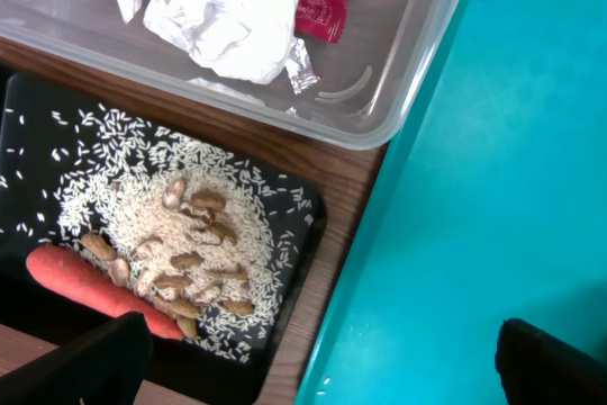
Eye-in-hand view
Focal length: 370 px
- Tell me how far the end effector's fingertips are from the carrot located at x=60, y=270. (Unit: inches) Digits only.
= 10.8
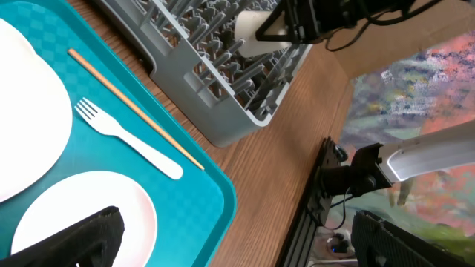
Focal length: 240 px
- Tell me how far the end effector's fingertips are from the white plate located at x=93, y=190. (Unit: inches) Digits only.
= 8.3
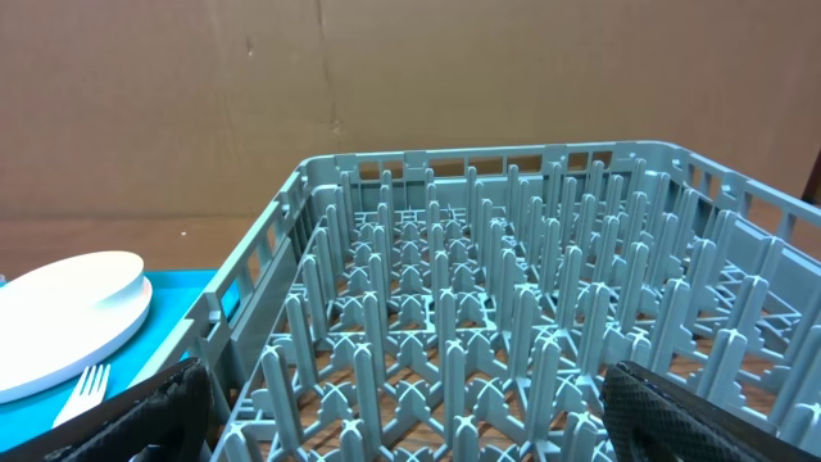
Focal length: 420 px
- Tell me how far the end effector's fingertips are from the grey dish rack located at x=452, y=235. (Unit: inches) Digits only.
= 16.9
